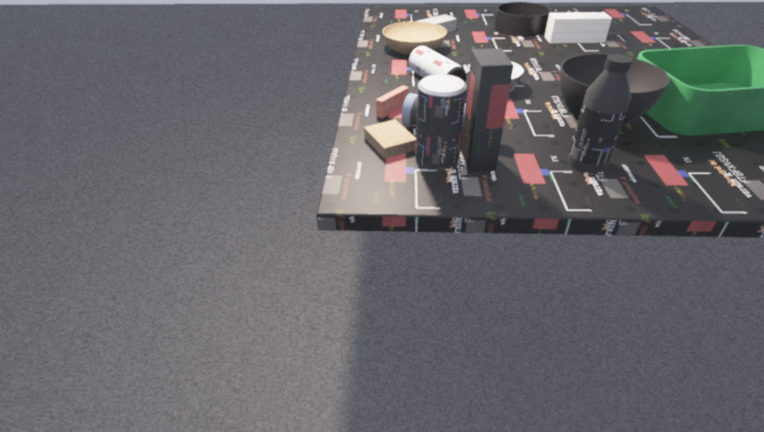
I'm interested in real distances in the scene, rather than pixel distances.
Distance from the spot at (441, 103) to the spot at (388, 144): 12.0 cm
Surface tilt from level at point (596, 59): 84°
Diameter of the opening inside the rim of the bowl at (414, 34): 14.2 cm
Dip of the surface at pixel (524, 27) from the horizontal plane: 88°
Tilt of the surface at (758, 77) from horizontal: 90°
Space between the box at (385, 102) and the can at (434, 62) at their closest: 7.4 cm
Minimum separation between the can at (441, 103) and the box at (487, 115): 0.8 cm
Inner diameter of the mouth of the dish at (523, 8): 12.6 cm
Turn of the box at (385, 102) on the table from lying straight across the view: 50°
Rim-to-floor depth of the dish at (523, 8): 4.5 cm
